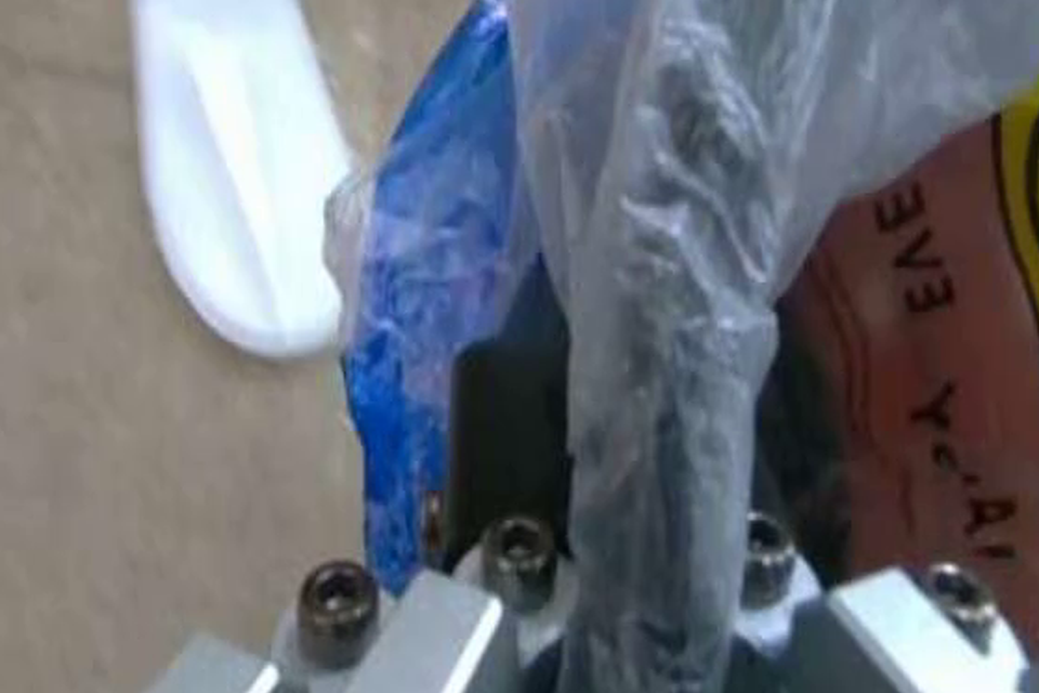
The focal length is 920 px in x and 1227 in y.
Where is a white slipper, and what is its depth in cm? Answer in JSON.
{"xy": [244, 153], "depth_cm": 48.0}
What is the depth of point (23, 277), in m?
0.414
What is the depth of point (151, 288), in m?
0.442
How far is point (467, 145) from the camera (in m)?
0.164
